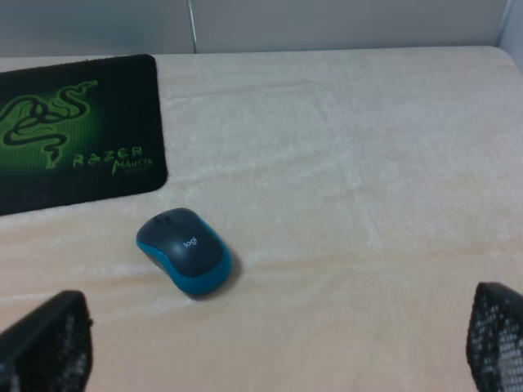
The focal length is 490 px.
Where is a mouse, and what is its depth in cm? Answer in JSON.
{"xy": [176, 238], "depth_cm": 40.3}
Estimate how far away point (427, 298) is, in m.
0.40
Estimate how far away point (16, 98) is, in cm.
59.9
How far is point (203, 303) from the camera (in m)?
0.40
